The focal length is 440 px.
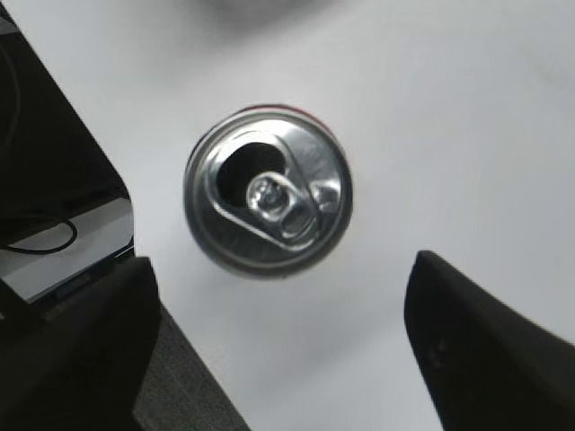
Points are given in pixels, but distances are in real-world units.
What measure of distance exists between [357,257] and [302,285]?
0.134 ft

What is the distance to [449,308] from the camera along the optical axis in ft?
0.319

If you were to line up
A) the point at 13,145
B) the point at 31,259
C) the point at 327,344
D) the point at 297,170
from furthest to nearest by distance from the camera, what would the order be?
the point at 31,259 > the point at 13,145 > the point at 327,344 > the point at 297,170

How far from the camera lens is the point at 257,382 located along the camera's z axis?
0.301 metres

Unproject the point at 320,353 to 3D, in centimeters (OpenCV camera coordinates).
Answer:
(2.1, 10.5, 30.0)

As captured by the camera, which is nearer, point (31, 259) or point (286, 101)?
point (286, 101)

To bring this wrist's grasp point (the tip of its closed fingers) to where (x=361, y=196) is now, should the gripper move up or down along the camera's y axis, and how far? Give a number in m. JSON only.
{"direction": "up", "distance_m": 0.027}

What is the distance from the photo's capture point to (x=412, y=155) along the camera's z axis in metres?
0.283

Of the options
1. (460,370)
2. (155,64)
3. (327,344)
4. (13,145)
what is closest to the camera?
(460,370)

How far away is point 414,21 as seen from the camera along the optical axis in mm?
271

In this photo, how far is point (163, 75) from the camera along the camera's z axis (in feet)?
0.875

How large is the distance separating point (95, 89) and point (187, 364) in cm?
92.7

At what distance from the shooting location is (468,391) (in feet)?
0.296

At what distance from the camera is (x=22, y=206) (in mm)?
497

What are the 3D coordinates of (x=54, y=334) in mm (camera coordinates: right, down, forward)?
(-42, 24, 80)

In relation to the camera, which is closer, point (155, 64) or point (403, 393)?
point (155, 64)

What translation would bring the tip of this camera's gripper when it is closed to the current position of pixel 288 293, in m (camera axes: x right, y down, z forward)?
(0.001, 0.037, 0.171)

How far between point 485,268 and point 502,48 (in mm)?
141

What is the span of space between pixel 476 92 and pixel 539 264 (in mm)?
124

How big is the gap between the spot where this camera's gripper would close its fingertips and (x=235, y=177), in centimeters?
4.2

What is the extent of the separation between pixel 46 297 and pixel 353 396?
20.04 inches

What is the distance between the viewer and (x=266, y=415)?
0.305 metres

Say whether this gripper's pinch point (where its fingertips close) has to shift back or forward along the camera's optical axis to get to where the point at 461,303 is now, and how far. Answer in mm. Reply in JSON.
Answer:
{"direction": "back", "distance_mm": 28}

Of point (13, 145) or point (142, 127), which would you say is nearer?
point (142, 127)

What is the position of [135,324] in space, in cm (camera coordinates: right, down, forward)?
(-3.6, 2.9, 10.2)

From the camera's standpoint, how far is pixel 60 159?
0.504 metres

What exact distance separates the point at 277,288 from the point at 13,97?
347mm
